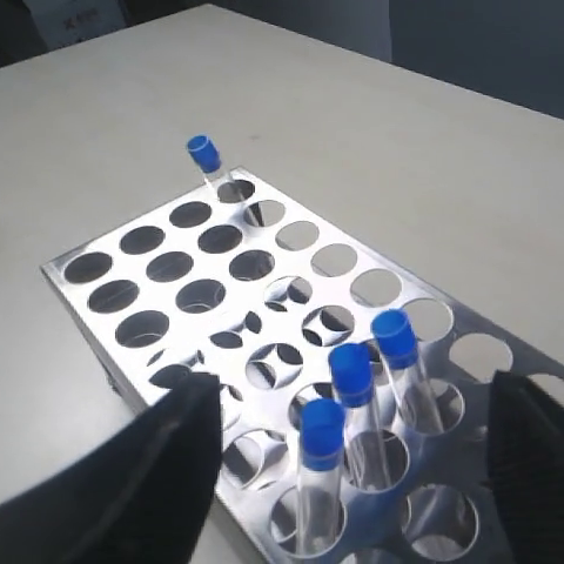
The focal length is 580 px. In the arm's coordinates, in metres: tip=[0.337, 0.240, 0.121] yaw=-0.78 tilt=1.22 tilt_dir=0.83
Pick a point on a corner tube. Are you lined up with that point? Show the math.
Corner tube: at (202, 155)
Where the gripper would land, going straight down: (374, 545)
Offset right in the picture ≈ -0.075 m
Offset up in the picture ≈ 0.167 m
Picture right, in the arm's axes = (cos(yaw), sin(yaw)) = (cos(-0.78), sin(-0.78)) = (0.711, -0.703)
Picture up, in the arm's axes = (-sin(yaw), cos(yaw)) = (0.703, 0.711)
Move = offset right × picture right + offset up × picture up = -0.075 × (0.711, -0.703) + 0.167 × (0.703, 0.711) = (0.064, 0.171) m
New position = tip + move = (0.337, 0.240) + (0.064, 0.171) = (0.401, 0.411) m
Distance to move = √(0.064² + 0.171²) = 0.183 m
Lined up (within 0.02 m)? 0.183 ≥ 0.02, so no
